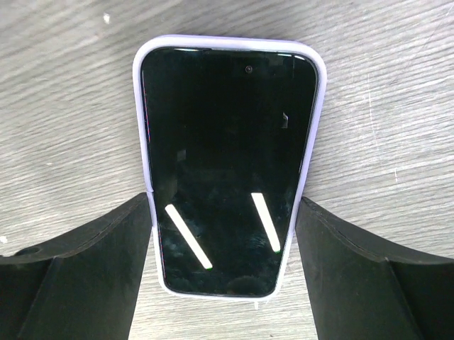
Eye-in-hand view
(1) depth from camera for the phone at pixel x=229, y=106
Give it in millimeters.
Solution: 120
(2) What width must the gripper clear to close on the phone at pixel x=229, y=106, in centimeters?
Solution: 7.9
